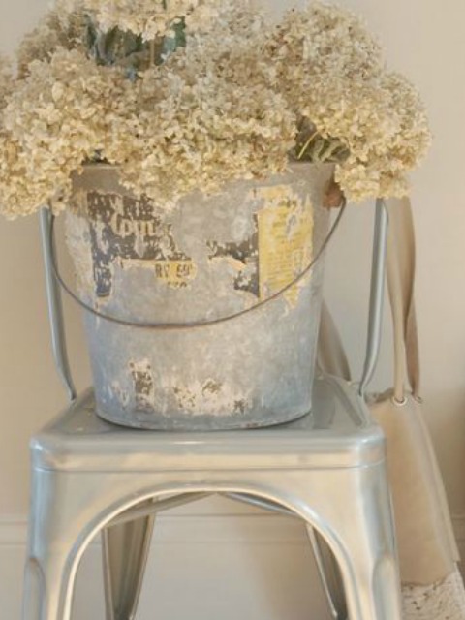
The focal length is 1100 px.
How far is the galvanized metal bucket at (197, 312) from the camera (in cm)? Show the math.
Edges: (62, 215), (335, 215)
Physical size: about 26.3 cm
Apparent size = 335 - 62 = 273 px
Depth = focal length * physical size / apparent size = 1100 * 26.3 / 273 = 106.0 cm
